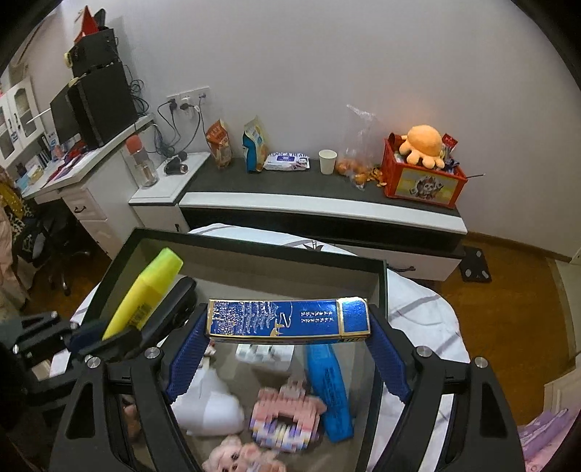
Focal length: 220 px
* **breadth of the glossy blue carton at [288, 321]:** 21 millimeters
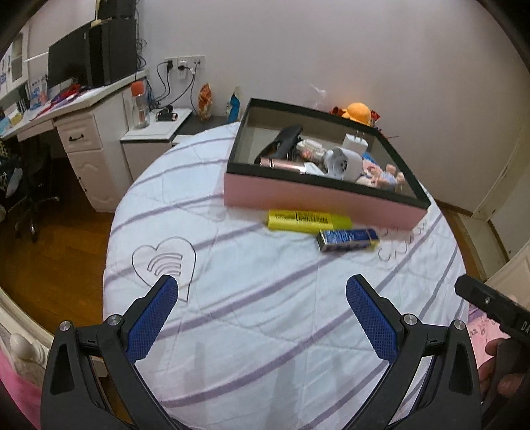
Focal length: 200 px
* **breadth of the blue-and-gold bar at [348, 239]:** 25 millimeters
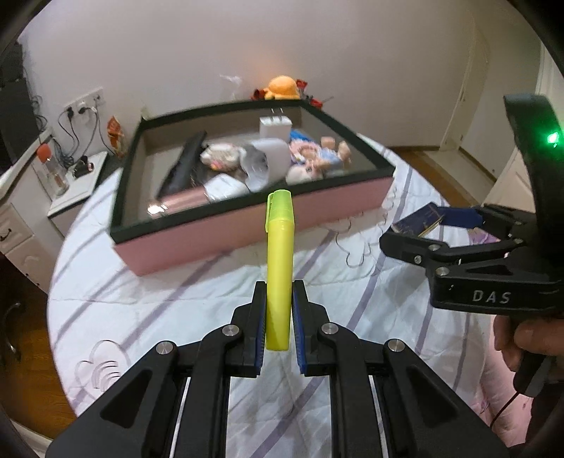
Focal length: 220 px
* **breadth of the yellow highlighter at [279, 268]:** 14 millimeters
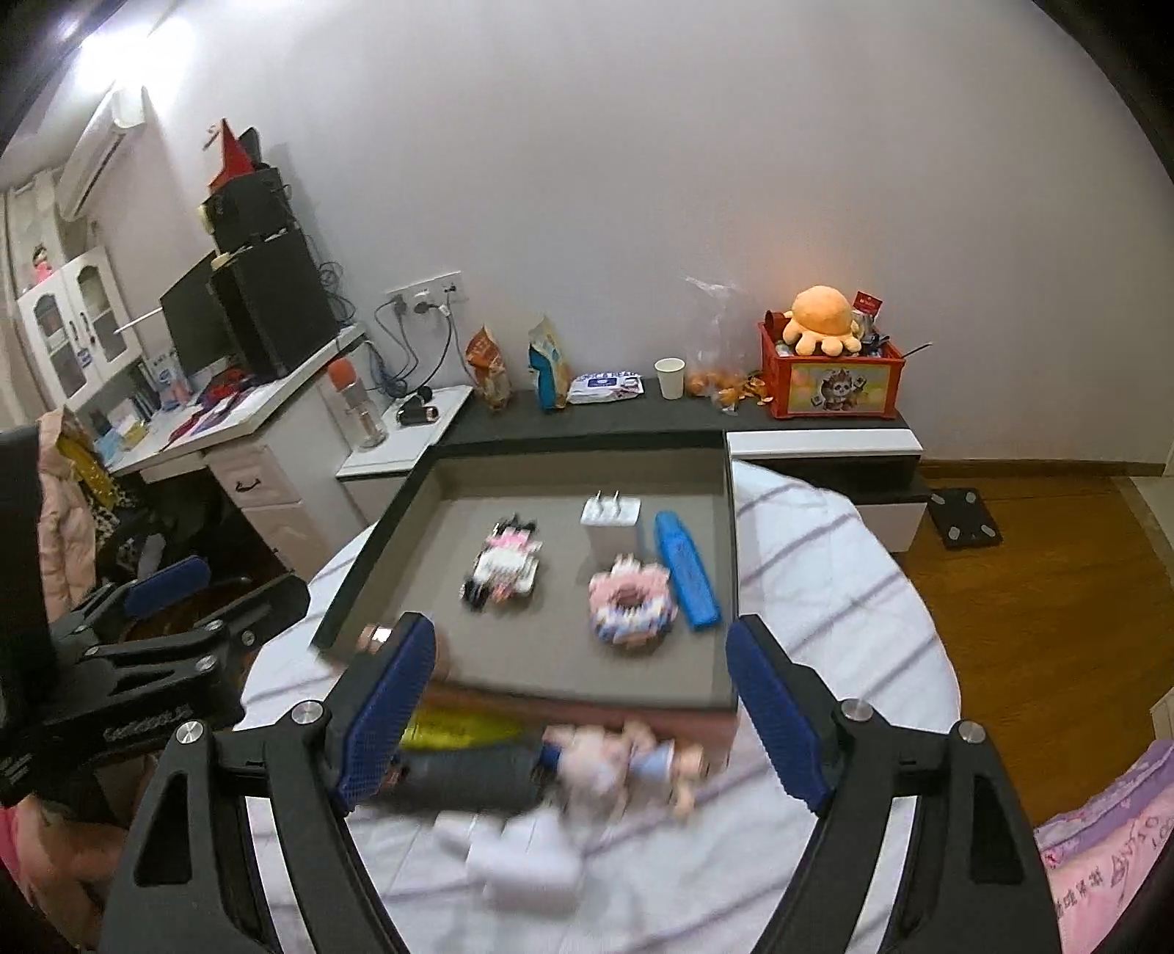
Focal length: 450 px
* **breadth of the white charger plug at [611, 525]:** 38 millimeters
